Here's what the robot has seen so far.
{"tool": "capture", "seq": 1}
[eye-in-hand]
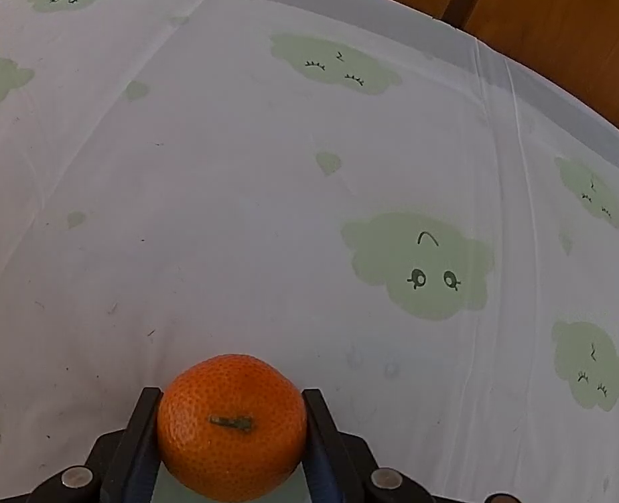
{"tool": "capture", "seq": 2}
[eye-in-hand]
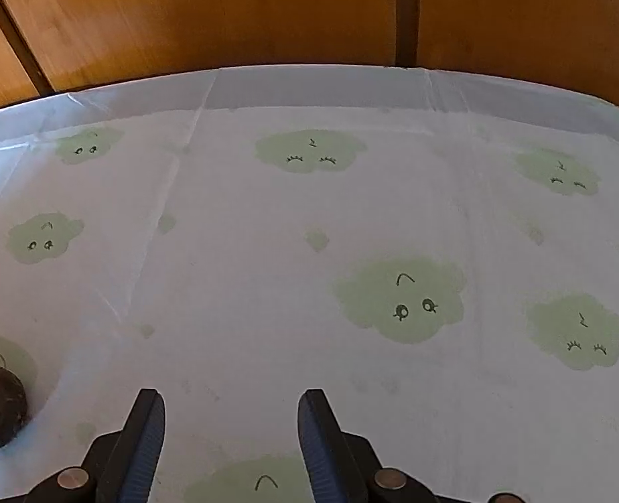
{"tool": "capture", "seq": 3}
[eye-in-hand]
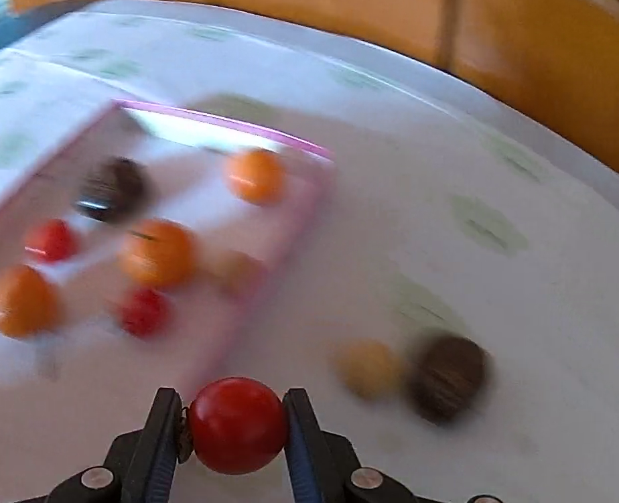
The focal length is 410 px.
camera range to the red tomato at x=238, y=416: 98 millimeters
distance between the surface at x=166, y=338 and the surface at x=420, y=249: 156 millimeters
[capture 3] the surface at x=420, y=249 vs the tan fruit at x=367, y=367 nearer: the tan fruit at x=367, y=367
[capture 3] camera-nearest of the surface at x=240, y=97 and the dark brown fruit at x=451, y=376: the dark brown fruit at x=451, y=376
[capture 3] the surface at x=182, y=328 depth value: 199 millimeters
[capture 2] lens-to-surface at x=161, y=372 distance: 185 millimeters
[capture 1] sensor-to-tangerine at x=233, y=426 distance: 88 millimeters
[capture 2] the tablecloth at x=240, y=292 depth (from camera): 209 millimeters
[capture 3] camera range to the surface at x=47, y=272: 214 millimeters
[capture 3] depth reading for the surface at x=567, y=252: 253 millimeters
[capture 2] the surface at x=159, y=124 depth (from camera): 294 millimeters
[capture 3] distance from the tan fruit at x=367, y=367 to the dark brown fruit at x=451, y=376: 40 millimeters
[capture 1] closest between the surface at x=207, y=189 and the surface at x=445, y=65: the surface at x=207, y=189
